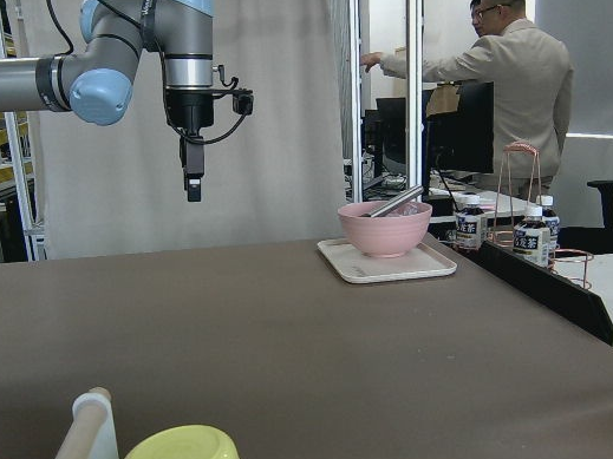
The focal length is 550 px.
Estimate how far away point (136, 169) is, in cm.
187.3
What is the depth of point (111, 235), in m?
1.907
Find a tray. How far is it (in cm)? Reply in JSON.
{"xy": [423, 261], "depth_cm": 108.6}
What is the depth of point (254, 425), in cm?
57.2
